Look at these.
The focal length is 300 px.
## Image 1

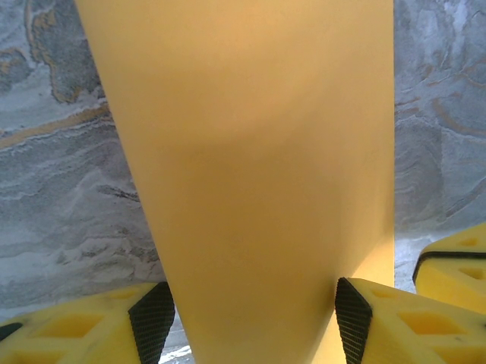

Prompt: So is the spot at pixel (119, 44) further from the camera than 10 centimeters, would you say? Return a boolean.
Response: false

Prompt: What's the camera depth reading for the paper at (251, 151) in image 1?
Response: Somewhere near 8.0 centimeters.

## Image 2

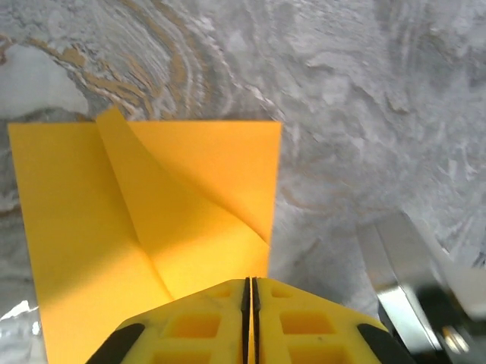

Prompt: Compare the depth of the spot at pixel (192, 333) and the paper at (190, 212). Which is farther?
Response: Looks like the paper at (190, 212).

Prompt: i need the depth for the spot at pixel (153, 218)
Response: I'd estimate 10.7 centimeters.

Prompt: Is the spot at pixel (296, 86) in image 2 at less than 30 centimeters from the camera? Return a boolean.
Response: true

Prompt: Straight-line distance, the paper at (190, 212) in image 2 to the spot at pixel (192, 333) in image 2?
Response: Roughly 5.3 centimeters in a straight line.

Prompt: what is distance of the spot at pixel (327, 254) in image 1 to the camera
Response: That's 10.1 centimeters.

